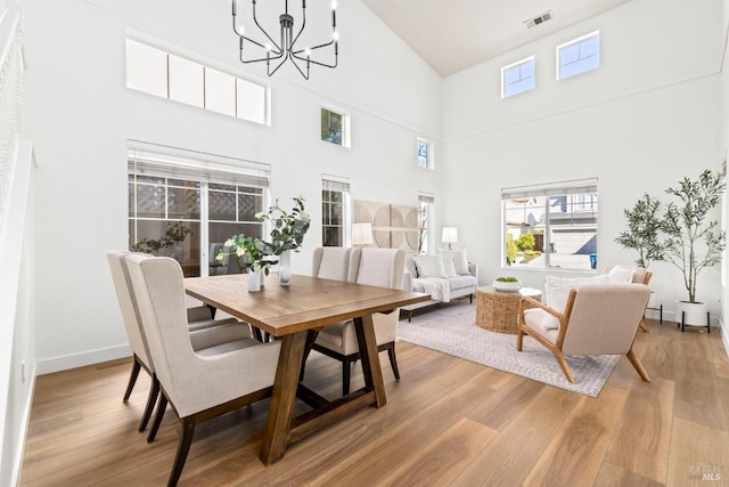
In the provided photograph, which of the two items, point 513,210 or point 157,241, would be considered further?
point 513,210

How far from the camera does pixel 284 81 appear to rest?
4434 mm

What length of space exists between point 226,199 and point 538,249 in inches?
200

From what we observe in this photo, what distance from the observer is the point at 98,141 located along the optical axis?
306 cm

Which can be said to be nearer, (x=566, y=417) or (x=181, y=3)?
(x=566, y=417)

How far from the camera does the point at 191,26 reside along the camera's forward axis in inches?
142

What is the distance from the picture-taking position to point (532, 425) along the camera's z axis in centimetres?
202

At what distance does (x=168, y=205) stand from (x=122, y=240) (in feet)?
1.86

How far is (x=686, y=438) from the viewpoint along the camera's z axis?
1879 millimetres

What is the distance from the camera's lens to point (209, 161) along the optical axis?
12.4 feet

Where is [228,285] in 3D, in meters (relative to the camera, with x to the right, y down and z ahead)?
(-1.04, 0.32, 2.58)

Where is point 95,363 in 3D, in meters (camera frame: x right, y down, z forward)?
(-2.42, 1.07, 3.02)

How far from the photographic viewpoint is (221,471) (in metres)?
1.64

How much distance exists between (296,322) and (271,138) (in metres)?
3.37

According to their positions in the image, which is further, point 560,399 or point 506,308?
point 506,308

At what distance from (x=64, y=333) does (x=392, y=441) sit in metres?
2.94

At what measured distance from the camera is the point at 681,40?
4.50m

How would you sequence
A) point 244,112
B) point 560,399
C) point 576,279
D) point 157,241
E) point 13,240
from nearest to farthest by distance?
point 13,240 → point 560,399 → point 576,279 → point 157,241 → point 244,112

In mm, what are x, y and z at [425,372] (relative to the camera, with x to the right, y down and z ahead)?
(512, 1081, 2824)

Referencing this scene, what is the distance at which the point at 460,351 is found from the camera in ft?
10.8

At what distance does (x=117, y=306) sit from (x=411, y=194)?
15.7ft

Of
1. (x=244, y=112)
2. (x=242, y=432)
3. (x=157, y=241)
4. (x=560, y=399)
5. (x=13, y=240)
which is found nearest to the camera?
(x=13, y=240)

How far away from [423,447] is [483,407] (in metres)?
0.64
